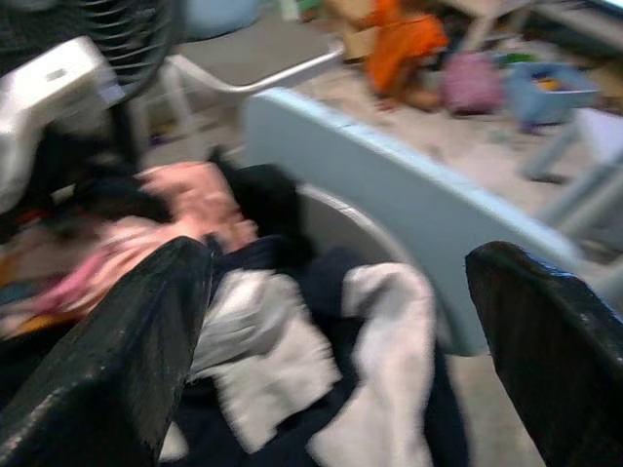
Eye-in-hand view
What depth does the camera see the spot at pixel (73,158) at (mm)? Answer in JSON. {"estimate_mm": 265}
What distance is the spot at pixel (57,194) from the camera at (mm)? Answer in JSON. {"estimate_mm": 279}
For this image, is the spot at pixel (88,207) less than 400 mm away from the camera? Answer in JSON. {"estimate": true}
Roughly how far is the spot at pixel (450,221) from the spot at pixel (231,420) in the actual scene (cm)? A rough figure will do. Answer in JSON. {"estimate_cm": 24}
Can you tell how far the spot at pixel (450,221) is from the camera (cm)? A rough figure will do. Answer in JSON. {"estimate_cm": 35}
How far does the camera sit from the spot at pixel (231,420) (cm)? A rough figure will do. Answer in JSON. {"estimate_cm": 28}
